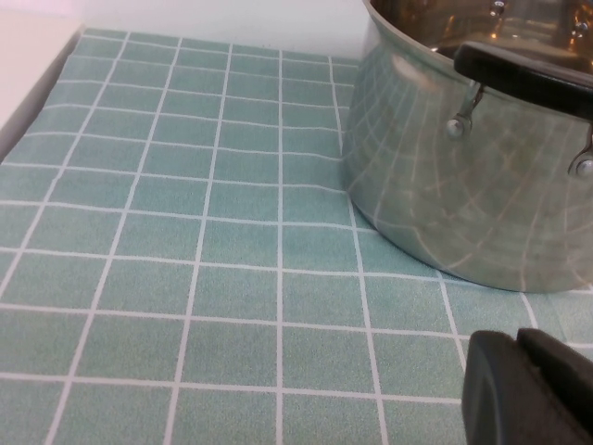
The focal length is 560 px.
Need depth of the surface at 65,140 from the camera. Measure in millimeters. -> 442
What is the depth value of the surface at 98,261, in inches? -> 13.6
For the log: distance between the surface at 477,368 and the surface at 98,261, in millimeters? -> 287
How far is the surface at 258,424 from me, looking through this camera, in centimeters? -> 27.6
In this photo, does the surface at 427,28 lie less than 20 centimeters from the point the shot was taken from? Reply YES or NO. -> NO.
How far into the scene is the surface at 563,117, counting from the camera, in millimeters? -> 260
